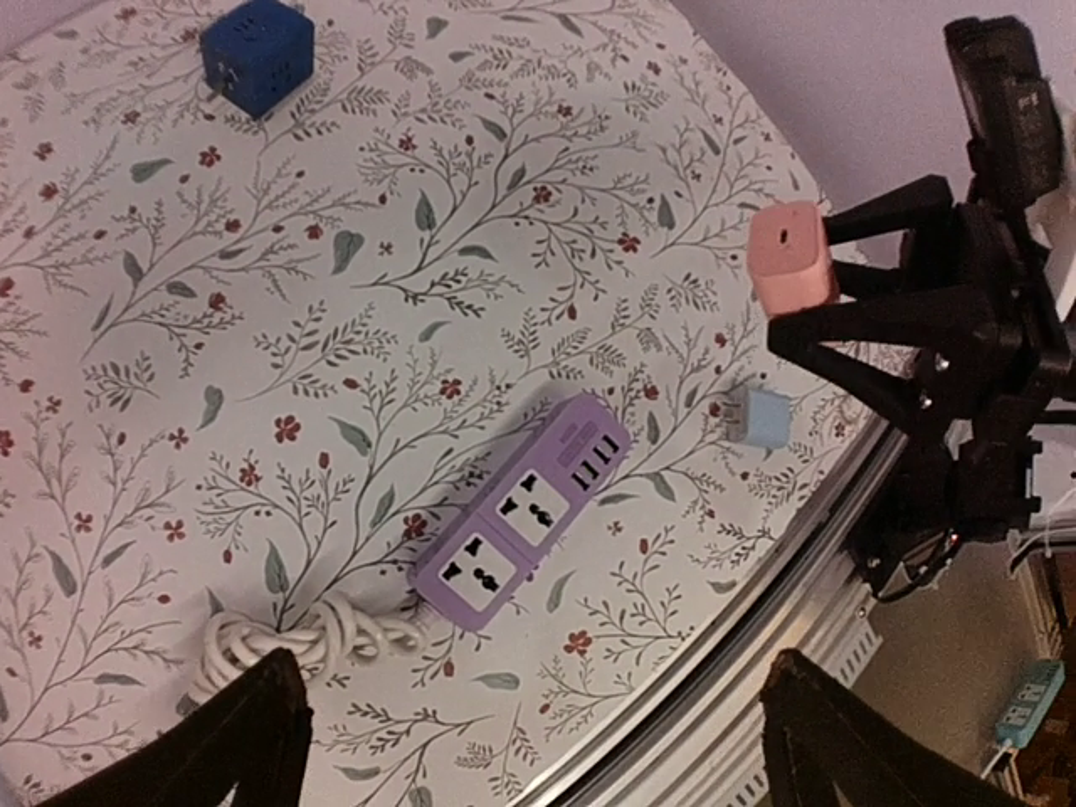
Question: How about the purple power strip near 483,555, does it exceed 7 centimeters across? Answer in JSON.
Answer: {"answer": false}

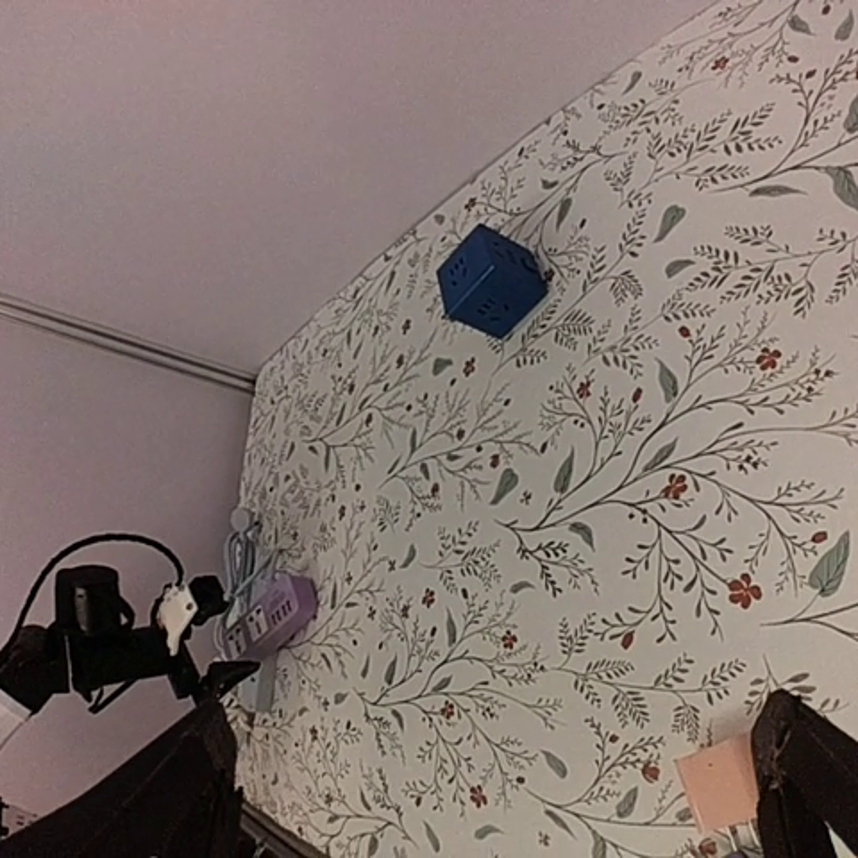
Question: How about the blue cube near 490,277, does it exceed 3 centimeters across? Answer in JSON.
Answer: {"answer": true}

